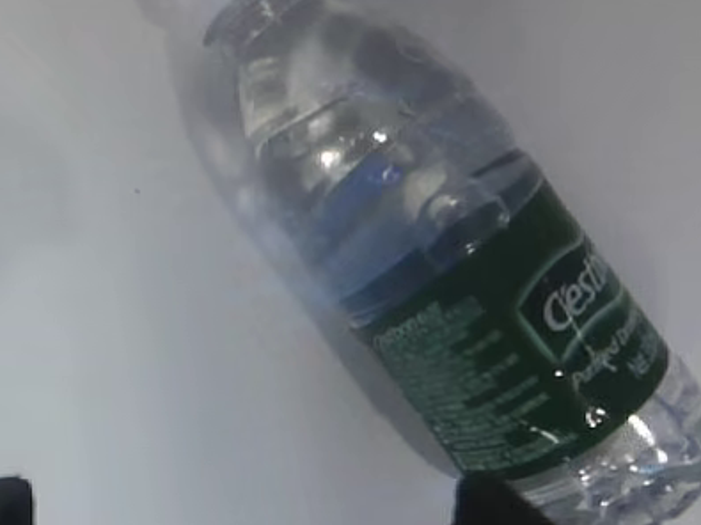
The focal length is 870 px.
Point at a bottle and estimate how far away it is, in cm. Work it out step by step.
Location: (400, 187)
Endpoints: (337, 306), (523, 152)
Size in pixels = √((523 − 337)² + (306 − 152)²) = 241 px
Actual size ≈ 5.7 cm
Distance = focal length × actual size / size in pixels = 870 × 5.7 / 241 = 20.6 cm
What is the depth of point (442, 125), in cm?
20.4
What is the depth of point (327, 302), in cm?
25.3
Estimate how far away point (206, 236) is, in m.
0.249
